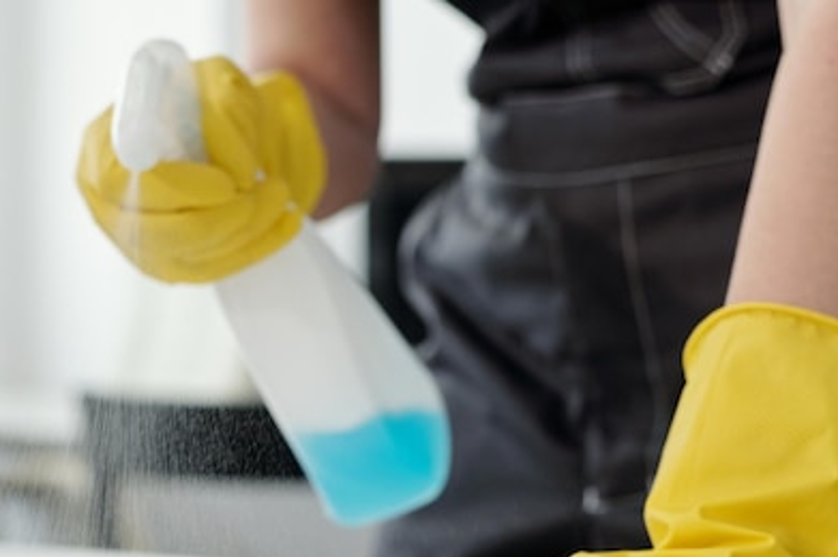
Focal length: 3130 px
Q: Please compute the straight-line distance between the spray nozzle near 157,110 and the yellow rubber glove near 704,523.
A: 0.37 meters
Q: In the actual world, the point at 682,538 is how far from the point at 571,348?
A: 0.55 meters
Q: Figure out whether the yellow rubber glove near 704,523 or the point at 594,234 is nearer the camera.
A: The yellow rubber glove near 704,523
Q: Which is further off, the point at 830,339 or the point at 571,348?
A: The point at 571,348
